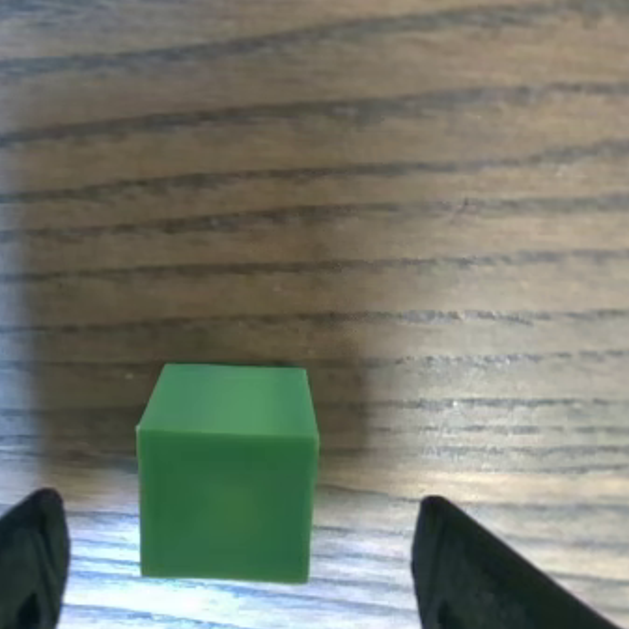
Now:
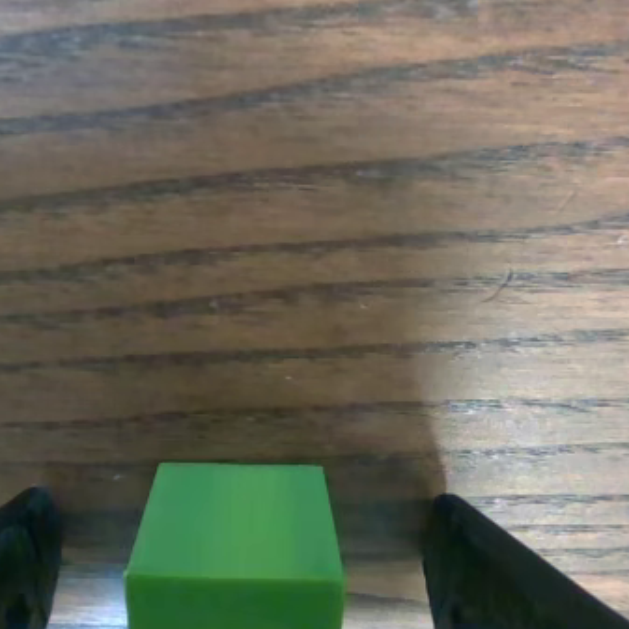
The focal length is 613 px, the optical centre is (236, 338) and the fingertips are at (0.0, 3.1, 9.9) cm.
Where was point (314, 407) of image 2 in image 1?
[299, 315]
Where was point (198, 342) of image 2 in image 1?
[200, 256]
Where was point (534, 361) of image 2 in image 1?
[487, 278]
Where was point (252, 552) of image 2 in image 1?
[243, 418]
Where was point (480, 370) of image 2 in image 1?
[441, 285]
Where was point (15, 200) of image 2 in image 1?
[47, 129]
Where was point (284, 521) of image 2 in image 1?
[270, 400]
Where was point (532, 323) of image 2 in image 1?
[485, 245]
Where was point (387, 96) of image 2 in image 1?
[362, 44]
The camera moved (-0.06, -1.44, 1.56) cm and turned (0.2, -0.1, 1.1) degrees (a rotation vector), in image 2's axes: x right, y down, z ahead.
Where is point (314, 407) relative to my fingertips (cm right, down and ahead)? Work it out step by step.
Same point in image 1: (299, 315)
Lens distortion: small
With the camera's turn undone = (299, 315) rotated by (-0.2, 0.1, -1.1) degrees = (300, 316)
Parallax in y = 316 − 407 = -91 px
Pixels from centre = 316 − 338 = -22 px
Depth = (focal length × move down − pixels from centre × move ahead) / parallax = (613 × (-1.44) − (-22) × 1.56) / (-91) = (-882.72 − (-34.32)) / (-91) = -848.4 / (-91) = 9.3 cm
Right of the camera = (x − centre x) × depth / focal length = (314 − 236) × 9.3 / 613 = 1.2 cm
Down from the camera = (y − centre y) × depth / focal length = (407 − 338) × 9.3 / 613 = 1.0 cm
From the fingertips = (right, down, depth) − fingertips = (1.2, 1.0, 9.3) − (0.0, 3.1, 9.9) = (1.2, -2.1, -0.6) cm
Between the fingers? no
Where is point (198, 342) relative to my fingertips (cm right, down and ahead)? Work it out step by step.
Same point in image 1: (200, 256)
Lens distortion: small
With the camera's turn undone = (200, 256) rotated by (-0.2, 0.1, -1.1) degrees = (200, 259)
Parallax in y = 259 − 342 = -83 px
Pixels from centre = 259 − 338 = -79 px
Depth = (focal length × move down − pixels from centre × move ahead) / parallax = (613 × (-1.44) − (-79) × 1.56) / (-83) = (-882.72 − (-123.24)) / (-83) = -759.48 / (-83) = 9.2 cm
Right of the camera = (x − centre x) × depth / focal length = (198 − 236) × 9.2 / 613 = -0.6 cm
Down from the camera = (y − centre y) × depth / focal length = (342 − 338) × 9.2 / 613 = 0.1 cm
From the fingertips = (right, down, depth) − fingertips = (-0.6, 0.1, 9.2) − (0.0, 3.1, 9.9) = (-0.6, -3.0, -0.7) cm
Between the fingers? no
